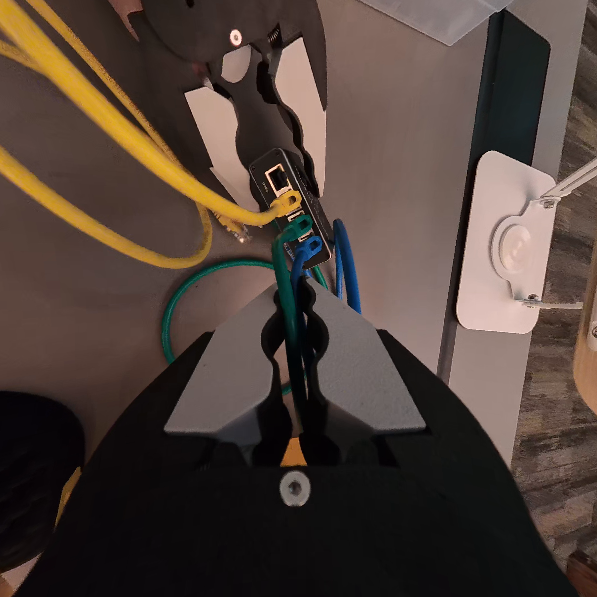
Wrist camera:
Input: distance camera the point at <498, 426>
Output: 39 centimeters
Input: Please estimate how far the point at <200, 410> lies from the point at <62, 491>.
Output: 22 centimeters
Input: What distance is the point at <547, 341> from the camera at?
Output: 162 centimeters
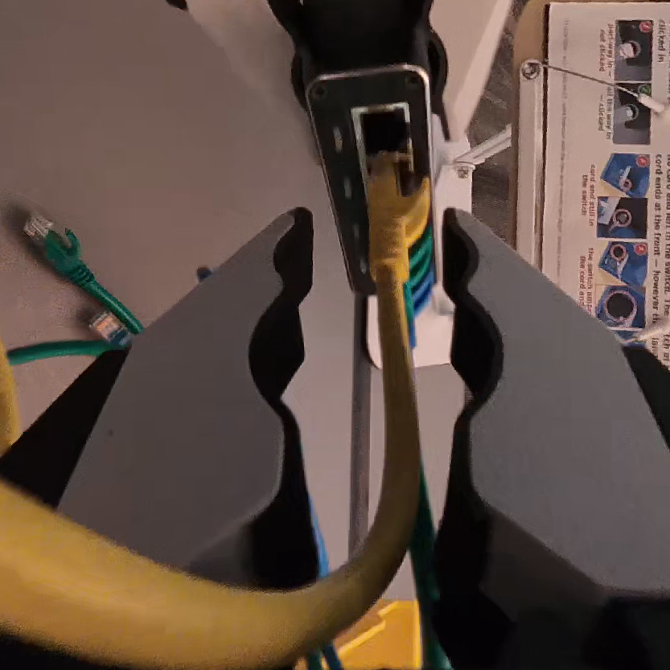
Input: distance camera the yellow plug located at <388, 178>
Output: 15 centimeters
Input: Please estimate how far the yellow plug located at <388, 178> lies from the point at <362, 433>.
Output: 38 centimeters
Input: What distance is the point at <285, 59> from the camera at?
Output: 15 centimeters
